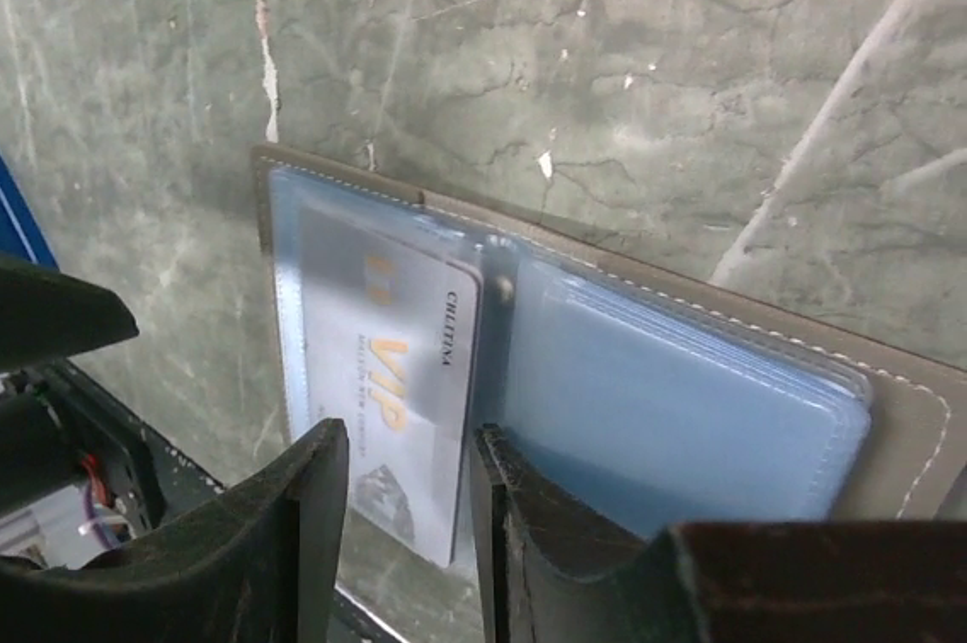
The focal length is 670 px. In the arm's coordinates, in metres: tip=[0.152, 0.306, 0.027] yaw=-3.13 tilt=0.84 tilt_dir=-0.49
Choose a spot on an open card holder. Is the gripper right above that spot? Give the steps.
Open card holder: pixel (678, 419)
Spot straight below the gripper: (439, 418)
Offset right in the picture ≈ 0.052 m
Offset up in the picture ≈ 0.023 m
Picture right, in the arm's axes = (cos(yaw), sin(yaw)) = (cos(-3.13), sin(-3.13)) = (-1.000, -0.012)
Picture up, in the arm's axes = (-sin(yaw), cos(yaw)) = (0.012, -1.000)
Move = offset right × picture right + offset up × picture up = 0.052 × (-1.000, -0.012) + 0.023 × (0.012, -1.000) = (-0.052, -0.024) m
New position = tip + move = (0.152, 0.306) + (-0.052, -0.024) = (0.100, 0.282) m
Length of the move = √((-0.052)² + (-0.024)²) = 0.057 m
Lined up (within 0.02 m)? 0.057 ≥ 0.02, so no
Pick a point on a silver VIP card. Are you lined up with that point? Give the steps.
Silver VIP card: pixel (385, 351)
Spot straight below the gripper: (439, 418)
Offset right in the picture ≈ -0.017 m
Offset up in the picture ≈ 0.011 m
Picture right, in the arm's axes = (cos(yaw), sin(yaw)) = (cos(-3.13), sin(-3.13)) = (-1.000, -0.012)
Picture up, in the arm's axes = (-sin(yaw), cos(yaw)) = (0.012, -1.000)
Move = offset right × picture right + offset up × picture up = -0.017 × (-1.000, -0.012) + 0.011 × (0.012, -1.000) = (0.017, -0.011) m
New position = tip + move = (0.152, 0.306) + (0.017, -0.011) = (0.169, 0.295) m
Length of the move = √(0.017² + (-0.011)²) = 0.02025 m
Lined up (within 0.02 m)? 0.02025 ≥ 0.02, so no
